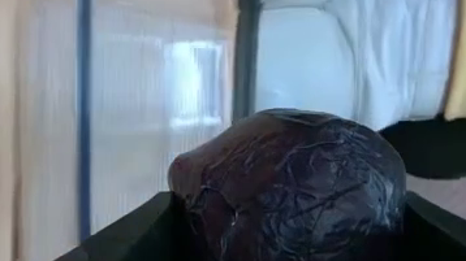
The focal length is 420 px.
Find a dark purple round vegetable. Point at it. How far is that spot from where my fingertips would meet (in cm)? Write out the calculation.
Where the fingertips would meet: at (285, 214), depth ≈ 11.0 cm
Dark purple round vegetable: at (289, 186), depth ≈ 8.6 cm
Forward = object depth - fingertip depth = 8.6 - 11.0 = -2.4 cm
Right of the fingertips ≈ -0.1 cm
Down from the fingertips ≈ -1.0 cm
Straight-line distance = √(forward² + right² + down²) = √((-2.4)² + (-0.1)² + (-1.0)²) = 2.6 cm
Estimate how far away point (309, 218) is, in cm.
8.4
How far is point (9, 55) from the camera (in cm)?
19.7
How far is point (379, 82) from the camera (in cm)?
57.5
